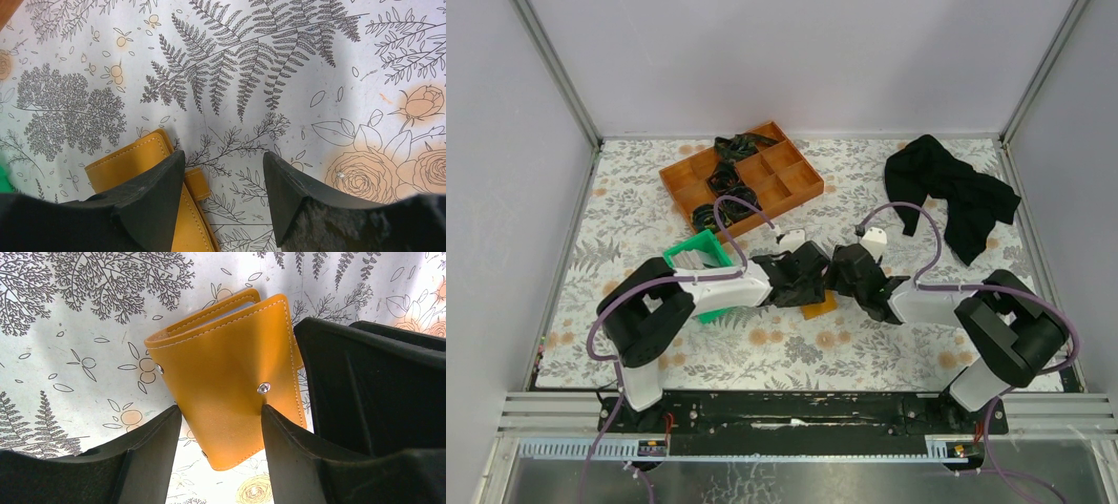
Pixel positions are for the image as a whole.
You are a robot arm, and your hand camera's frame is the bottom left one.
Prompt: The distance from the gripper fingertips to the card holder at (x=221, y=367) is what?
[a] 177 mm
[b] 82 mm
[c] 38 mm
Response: [c] 38 mm

